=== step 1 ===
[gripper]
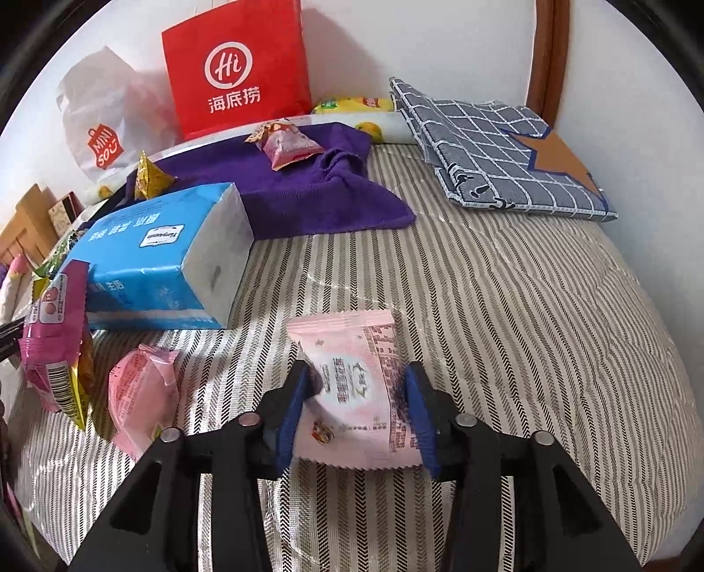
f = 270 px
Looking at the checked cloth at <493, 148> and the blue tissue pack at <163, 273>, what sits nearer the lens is the blue tissue pack.
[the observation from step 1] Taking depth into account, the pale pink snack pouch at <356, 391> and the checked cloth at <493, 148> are 323 millimetres apart.
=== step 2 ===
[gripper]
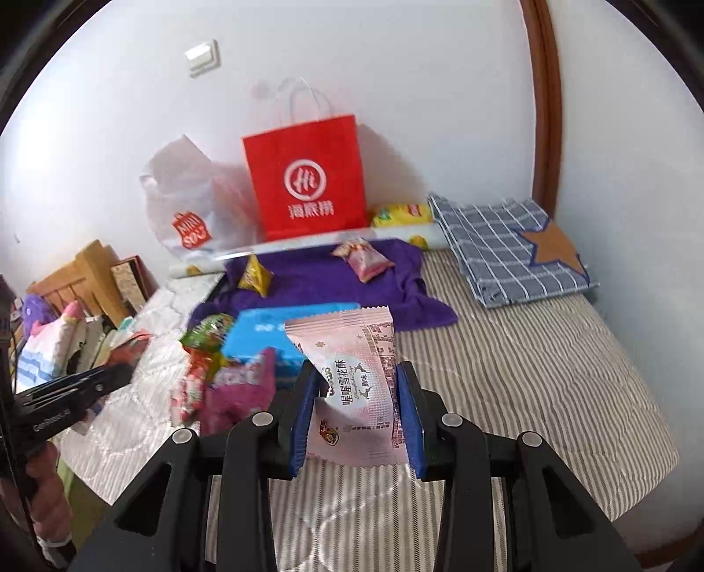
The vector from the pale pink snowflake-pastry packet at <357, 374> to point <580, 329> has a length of 381 millimetres.
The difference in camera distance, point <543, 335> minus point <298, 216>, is -244 millimetres.
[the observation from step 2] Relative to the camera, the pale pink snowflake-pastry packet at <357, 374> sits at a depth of 97 millimetres.
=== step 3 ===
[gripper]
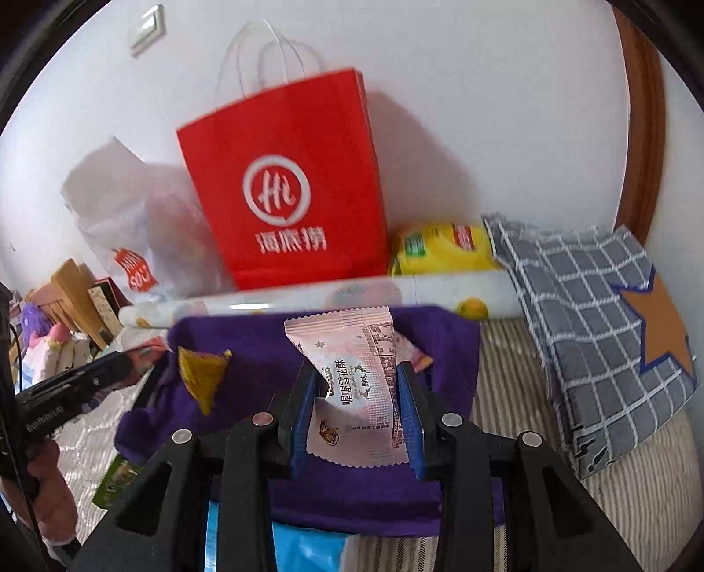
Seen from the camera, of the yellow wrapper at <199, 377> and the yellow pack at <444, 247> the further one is the yellow pack.
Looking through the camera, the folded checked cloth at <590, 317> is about 213 millimetres away.
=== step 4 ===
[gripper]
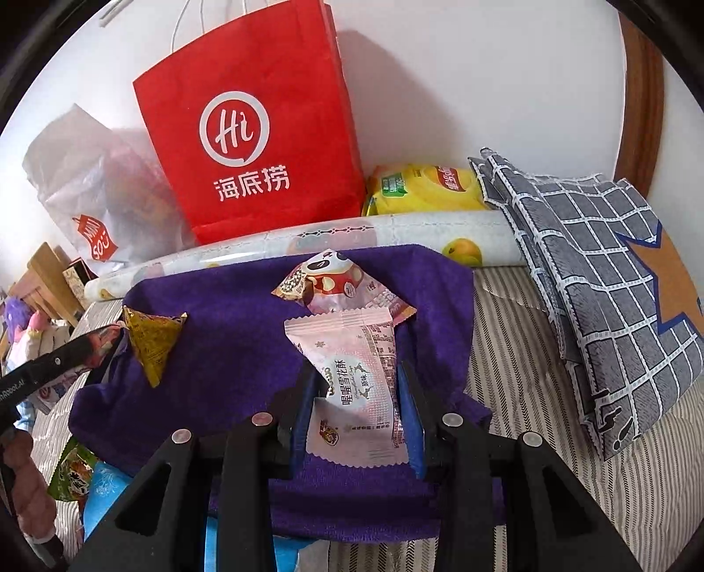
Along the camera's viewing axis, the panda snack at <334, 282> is 179 millimetres out.
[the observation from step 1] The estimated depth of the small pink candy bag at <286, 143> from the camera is 257 millimetres.
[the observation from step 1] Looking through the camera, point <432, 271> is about 172 millimetres away.
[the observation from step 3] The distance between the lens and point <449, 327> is 252 millimetres.
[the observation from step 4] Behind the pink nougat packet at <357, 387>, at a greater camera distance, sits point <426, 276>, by 111 millimetres.
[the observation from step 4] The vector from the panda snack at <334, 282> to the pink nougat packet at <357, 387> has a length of 95 millimetres.
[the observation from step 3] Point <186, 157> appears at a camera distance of 250 millimetres.
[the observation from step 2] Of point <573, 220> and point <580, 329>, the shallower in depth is point <580, 329>.
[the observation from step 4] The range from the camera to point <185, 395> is 180 millimetres.
